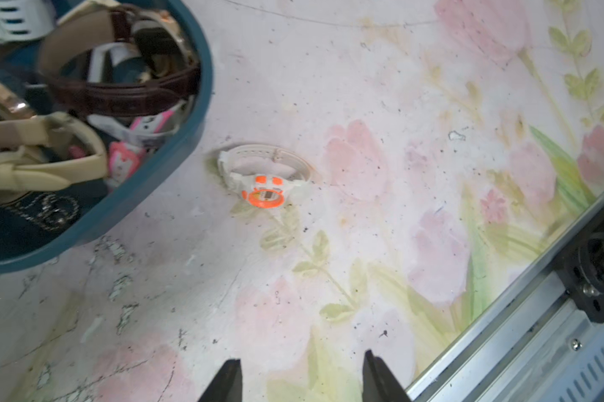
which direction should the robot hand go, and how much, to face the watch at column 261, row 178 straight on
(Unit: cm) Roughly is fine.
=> Left by 3 centimetres / up by 2 centimetres.
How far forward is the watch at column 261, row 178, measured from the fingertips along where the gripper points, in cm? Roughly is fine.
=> Approx. 12 centimetres.
